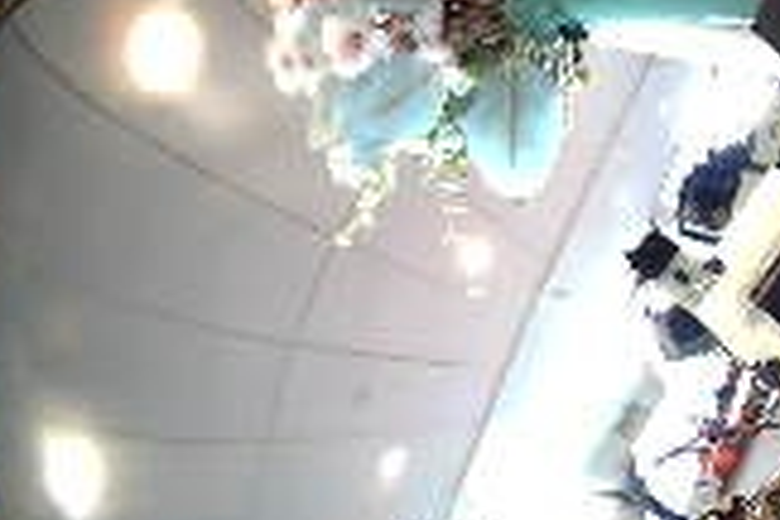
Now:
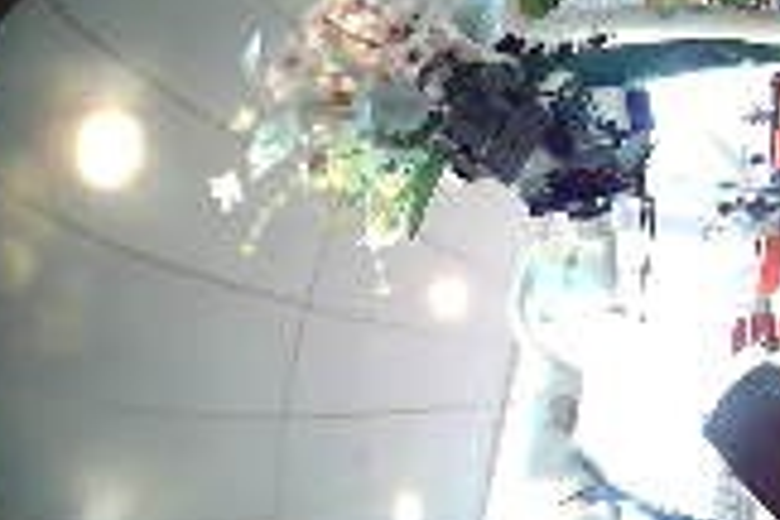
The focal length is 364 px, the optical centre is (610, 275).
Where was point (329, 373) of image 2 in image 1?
[345, 309]
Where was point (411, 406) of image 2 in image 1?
[417, 356]
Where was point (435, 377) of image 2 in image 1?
[445, 331]
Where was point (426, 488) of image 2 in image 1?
[415, 440]
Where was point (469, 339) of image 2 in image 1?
[486, 299]
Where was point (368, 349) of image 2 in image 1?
[387, 291]
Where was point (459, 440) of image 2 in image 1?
[456, 397]
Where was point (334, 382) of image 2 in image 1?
[348, 319]
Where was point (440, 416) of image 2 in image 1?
[443, 370]
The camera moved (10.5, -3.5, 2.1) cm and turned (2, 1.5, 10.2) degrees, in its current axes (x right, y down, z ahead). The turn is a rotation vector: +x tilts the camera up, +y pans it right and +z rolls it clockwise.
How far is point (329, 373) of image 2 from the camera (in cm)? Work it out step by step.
Same point in image 1: (345, 309)
Lens distortion: too large to triangulate
Depth ≈ 168.2 cm
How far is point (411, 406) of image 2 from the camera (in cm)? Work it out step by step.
Same point in image 1: (417, 356)
Lens distortion: too large to triangulate
Depth ≈ 231.7 cm
